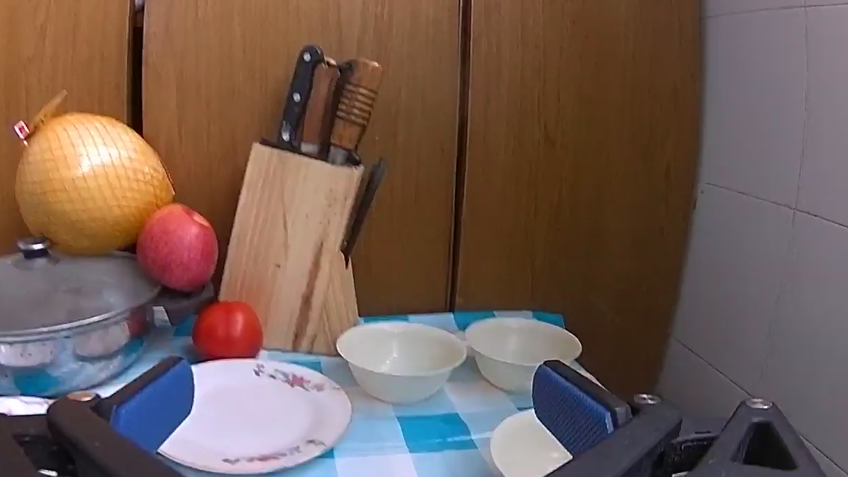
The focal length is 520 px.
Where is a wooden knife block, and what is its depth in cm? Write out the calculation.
Location: (286, 266)
Edges: (279, 349), (317, 159)
Apparent size = sqrt((317 - 279)**2 + (349 - 159)**2) = 194 px
Real size ~ 20.3 cm
Depth = focal length * real size / apparent size = 520 * 20.3 / 194 = 54.4 cm
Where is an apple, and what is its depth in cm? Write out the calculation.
Location: (178, 245)
Edges: (158, 281), (200, 215)
Apparent size = sqrt((200 - 158)**2 + (281 - 215)**2) = 78 px
Real size ~ 7.5 cm
Depth = focal length * real size / apparent size = 520 * 7.5 / 78 = 50.0 cm
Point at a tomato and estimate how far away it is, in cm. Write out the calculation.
Location: (228, 326)
Edges: (192, 331), (262, 328)
Apparent size = sqrt((262 - 192)**2 + (331 - 328)**2) = 70 px
Real size ~ 6.9 cm
Depth = focal length * real size / apparent size = 520 * 6.9 / 70 = 51.3 cm
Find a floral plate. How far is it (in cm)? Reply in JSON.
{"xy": [259, 417], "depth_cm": 40.4}
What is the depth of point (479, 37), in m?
0.56
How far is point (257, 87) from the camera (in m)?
0.56
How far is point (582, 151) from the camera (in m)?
0.61
